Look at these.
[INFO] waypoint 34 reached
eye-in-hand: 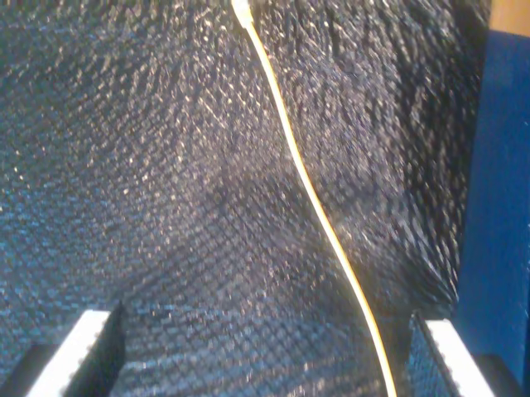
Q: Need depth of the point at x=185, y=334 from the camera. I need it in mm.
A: 393 mm
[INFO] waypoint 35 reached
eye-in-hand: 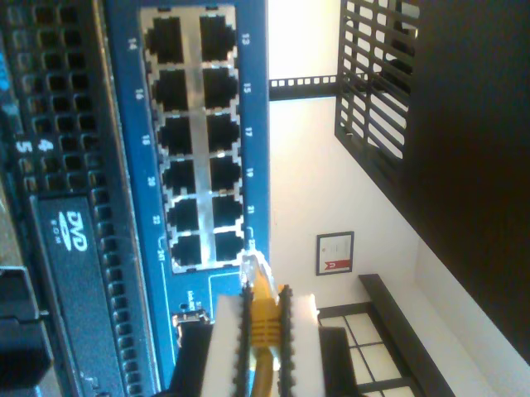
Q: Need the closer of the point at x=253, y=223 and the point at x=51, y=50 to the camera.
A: the point at x=51, y=50
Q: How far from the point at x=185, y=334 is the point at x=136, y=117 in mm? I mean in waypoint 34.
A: 179 mm
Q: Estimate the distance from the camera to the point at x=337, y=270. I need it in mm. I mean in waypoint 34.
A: 410 mm
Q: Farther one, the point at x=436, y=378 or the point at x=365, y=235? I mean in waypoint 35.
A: the point at x=365, y=235
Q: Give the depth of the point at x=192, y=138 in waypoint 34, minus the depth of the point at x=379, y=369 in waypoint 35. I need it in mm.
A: -2431 mm
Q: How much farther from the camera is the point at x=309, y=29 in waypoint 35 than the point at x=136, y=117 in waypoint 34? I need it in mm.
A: 1957 mm
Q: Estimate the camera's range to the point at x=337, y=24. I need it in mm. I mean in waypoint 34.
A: 433 mm
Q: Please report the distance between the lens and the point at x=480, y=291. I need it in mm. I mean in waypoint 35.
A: 324 mm
